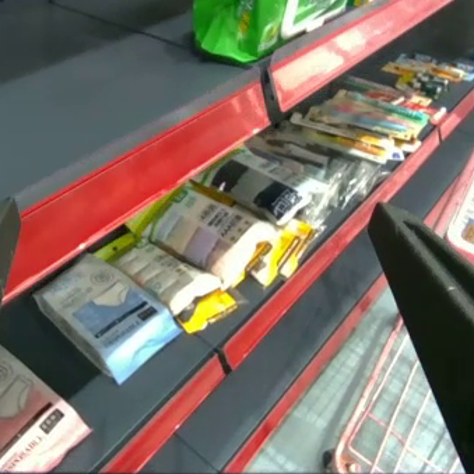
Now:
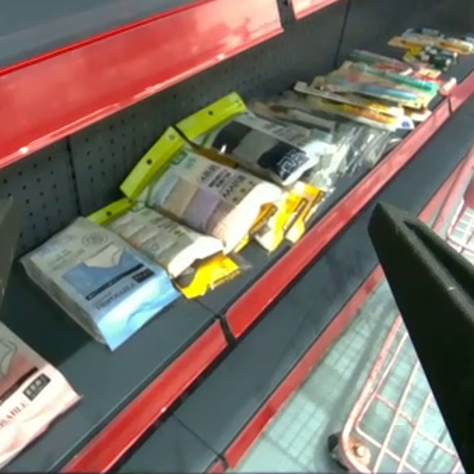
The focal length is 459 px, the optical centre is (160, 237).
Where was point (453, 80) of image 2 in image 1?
[443, 109]
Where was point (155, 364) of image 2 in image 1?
[159, 397]
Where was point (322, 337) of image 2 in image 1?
[317, 357]
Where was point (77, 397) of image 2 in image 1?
[88, 430]
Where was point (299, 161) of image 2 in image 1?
[293, 201]
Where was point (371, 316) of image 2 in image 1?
[365, 334]
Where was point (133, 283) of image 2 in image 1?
[138, 321]
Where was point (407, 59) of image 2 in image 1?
[399, 86]
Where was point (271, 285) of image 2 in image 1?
[266, 319]
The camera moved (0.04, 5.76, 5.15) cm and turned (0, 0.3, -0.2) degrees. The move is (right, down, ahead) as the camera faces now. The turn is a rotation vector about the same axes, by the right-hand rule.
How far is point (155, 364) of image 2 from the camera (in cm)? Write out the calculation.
Match in image 1: (159, 397)
Lens distortion: small
Corrected for the turn = (159, 397) rotated by (0, -0.3, 0.2) degrees = (156, 397)
Parallax in y = 397 - 364 = 33 px
Pixels from centre = 397 - 237 = 160 px
Depth = (focal length * move down - pixels from centre * move ahead) / parallax = (459 * 5.76 - 160 * 5.15) / 33 = (2643.84 - 824) / 33 = 1819.84 / 33 = 55.1 cm
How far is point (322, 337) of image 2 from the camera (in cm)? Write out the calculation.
Match in image 1: (317, 357)
Lens distortion: small
Corrected for the turn = (317, 357) rotated by (0, -0.3, 0.2) degrees = (314, 357)
Parallax in y = 357 - 337 = 20 px
Pixels from centre = 357 - 237 = 120 px
Depth = (focal length * move down - pixels from centre * move ahead) / parallax = (459 * 5.76 - 120 * 5.15) / 20 = (2643.84 - 618) / 20 = 2025.84 / 20 = 101.3 cm
